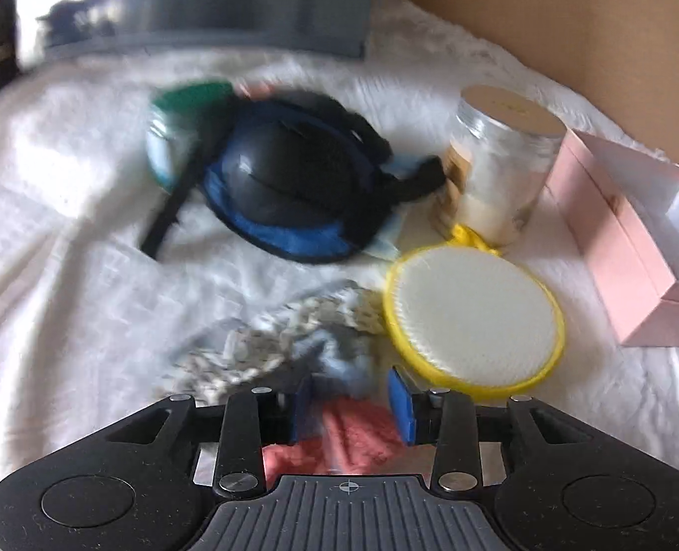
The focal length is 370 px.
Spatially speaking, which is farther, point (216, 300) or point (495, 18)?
point (495, 18)

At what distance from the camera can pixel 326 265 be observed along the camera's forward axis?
23.6cm

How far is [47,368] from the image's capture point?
16.9 cm

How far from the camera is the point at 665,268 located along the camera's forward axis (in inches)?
6.33

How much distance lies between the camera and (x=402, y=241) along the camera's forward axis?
9.97 inches

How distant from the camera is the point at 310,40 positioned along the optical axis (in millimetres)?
290

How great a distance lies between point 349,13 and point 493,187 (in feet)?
0.65

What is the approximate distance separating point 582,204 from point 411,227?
154mm

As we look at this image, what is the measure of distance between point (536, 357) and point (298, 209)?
16.0 cm

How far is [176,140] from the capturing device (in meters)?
0.23

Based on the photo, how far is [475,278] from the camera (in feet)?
0.70

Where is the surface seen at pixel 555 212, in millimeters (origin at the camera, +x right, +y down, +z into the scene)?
(196, -58, 294)

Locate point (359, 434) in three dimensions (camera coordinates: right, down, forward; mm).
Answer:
(8, 65, 142)

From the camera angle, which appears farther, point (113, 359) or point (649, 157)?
point (649, 157)

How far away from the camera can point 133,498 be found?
5.0 cm

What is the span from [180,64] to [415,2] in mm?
282

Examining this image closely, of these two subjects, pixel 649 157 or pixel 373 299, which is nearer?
pixel 373 299

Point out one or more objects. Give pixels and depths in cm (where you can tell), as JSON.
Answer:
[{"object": "coral-red knit cloth", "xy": [346, 438], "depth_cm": 14.2}, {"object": "green-lidded jar", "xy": [183, 125], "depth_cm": 22.6}, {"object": "black-and-blue cap", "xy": [297, 186], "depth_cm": 21.6}, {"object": "patterned grey-blue cloth", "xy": [287, 344]}]
